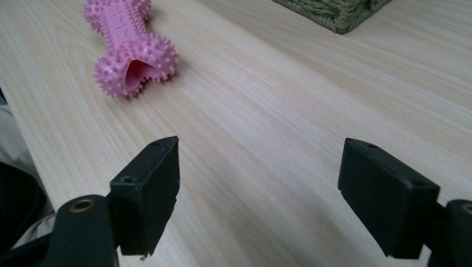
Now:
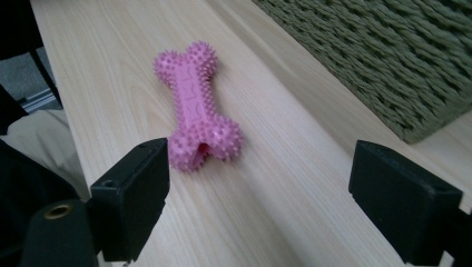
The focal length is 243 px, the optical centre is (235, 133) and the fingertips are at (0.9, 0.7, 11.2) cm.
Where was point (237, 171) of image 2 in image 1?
[179, 90]
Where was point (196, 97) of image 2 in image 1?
[126, 25]
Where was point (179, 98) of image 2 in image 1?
[108, 30]
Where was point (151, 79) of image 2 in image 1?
[89, 36]
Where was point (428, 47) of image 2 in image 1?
out of view
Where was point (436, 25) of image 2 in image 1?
out of view
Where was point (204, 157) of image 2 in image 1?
[142, 83]
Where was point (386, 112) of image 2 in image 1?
[315, 8]
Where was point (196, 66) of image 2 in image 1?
[125, 2]
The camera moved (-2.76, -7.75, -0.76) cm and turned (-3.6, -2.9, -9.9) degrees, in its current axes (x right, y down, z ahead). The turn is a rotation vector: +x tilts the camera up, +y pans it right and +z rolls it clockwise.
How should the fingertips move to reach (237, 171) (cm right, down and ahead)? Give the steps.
Same point in image 1: (179, 90)
Lens distortion: small
Without the rotation = (179, 90) rotated by (3.6, 2.9, 9.9) degrees = (201, 67)
Disparity in y = 67 - 171 = -104 px
Pixels from centre = 67 - 133 = -66 px
Depth = (focal length * move down - pixels from centre * move ahead) / disparity = (243 * (-7.75) - (-66) * (-0.76)) / (-104) = (-1883.25 - 50.16) / (-104) = -1933.41 / (-104) = 18.6 cm
Right of the camera = (x - centre x) * depth / focal length = (237 - 235) * 18.6 / 243 = 0.2 cm
Down from the camera = (y - centre y) * depth / focal length = (171 - 133) * 18.6 / 243 = 2.9 cm
From the fingertips = (right, down, depth) - fingertips = (0.2, 2.9, 18.6) - (0.9, 0.7, 11.2) = (-0.7, 2.2, 7.4) cm
Between the fingers? no
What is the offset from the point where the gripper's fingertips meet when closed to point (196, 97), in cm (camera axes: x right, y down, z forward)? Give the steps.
Same point in image 1: (126, 25)
Lens distortion: small
Without the rotation = (126, 25) rotated by (3.6, 2.9, 9.9) degrees = (159, -8)
Disparity in y = -8 - 97 = -105 px
Pixels from centre = -8 - 133 = -141 px
Depth = (focal length * move down - pixels from centre * move ahead) / disparity = (243 * (-7.75) - (-141) * (-0.76)) / (-105) = (-1883.25 - 107.16) / (-105) = -1990.41 / (-105) = 19.0 cm
Right of the camera = (x - centre x) * depth / focal length = (196 - 235) * 19.0 / 243 = -3.0 cm
Down from the camera = (y - centre y) * depth / focal length = (97 - 133) * 19.0 / 243 = -2.8 cm
From the fingertips = (right, down, depth) - fingertips = (-3.0, -2.8, 19.0) - (0.9, 0.7, 11.2) = (-3.9, -3.5, 7.8) cm
Between the fingers? no
